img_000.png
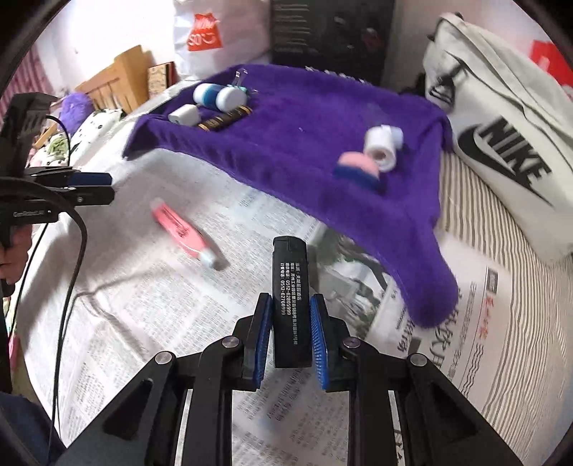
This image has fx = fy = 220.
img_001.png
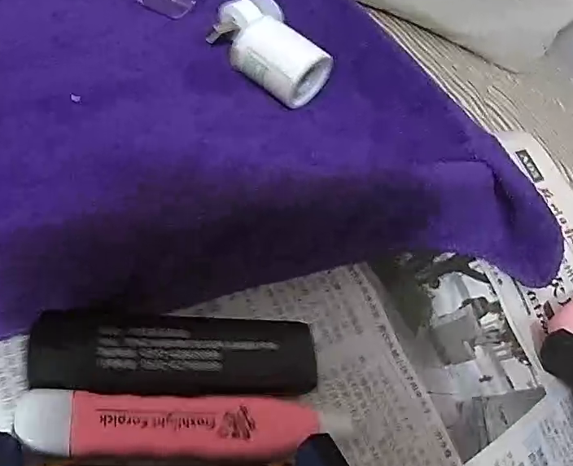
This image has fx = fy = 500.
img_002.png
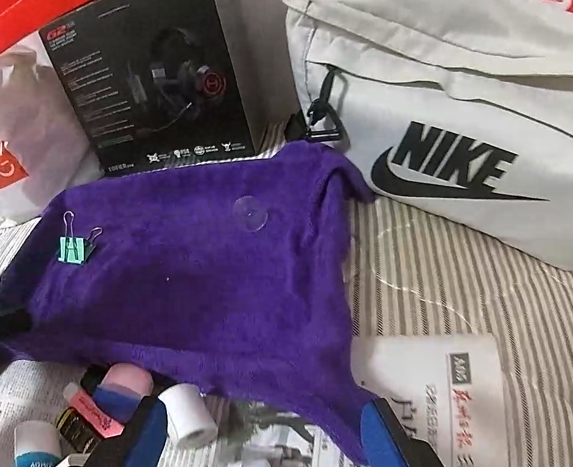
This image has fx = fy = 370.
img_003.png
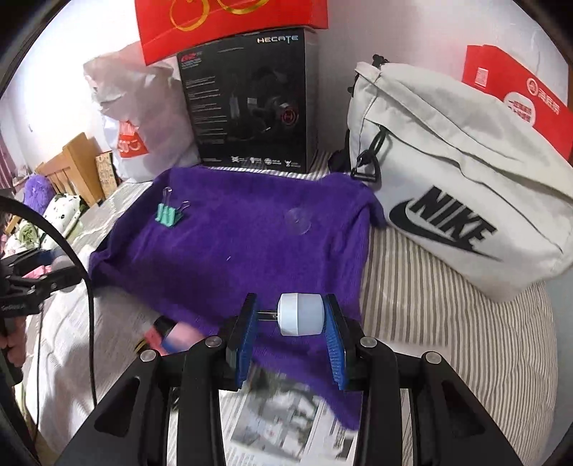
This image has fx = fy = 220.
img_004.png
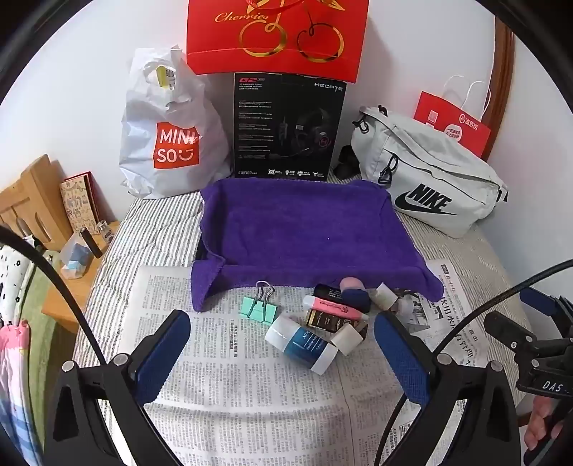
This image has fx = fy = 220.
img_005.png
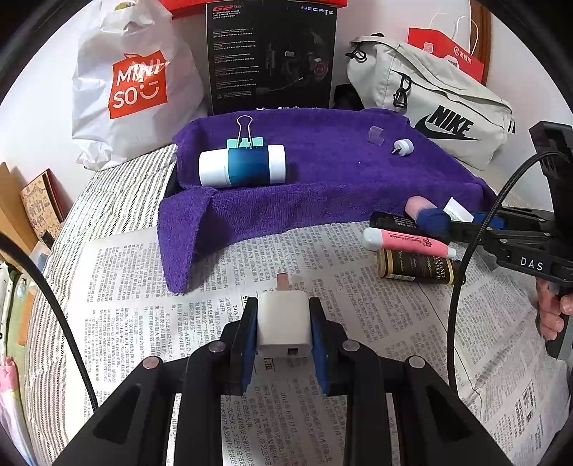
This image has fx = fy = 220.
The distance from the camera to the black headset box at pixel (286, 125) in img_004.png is 38.3 centimetres.
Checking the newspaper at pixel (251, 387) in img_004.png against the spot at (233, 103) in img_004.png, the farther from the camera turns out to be the spot at (233, 103) in img_004.png.
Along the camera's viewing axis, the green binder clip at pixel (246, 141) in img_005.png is 22.4 centimetres out.
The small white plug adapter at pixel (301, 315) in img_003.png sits 10.4 centimetres from the camera.
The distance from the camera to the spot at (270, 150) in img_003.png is 33.5 centimetres.
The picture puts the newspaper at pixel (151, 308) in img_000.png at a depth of 12.4 centimetres.
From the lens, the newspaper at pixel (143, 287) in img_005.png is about 13.1 centimetres away.
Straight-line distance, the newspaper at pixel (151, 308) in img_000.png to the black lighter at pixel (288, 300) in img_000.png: 9.5 centimetres.
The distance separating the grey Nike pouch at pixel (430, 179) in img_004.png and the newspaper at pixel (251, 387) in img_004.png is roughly 46.5 centimetres.
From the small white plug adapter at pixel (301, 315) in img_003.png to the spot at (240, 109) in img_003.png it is 31.2 centimetres.
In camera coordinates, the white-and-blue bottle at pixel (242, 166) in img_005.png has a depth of 17.3 centimetres.
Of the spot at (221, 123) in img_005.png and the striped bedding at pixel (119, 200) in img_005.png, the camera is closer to the striped bedding at pixel (119, 200) in img_005.png.
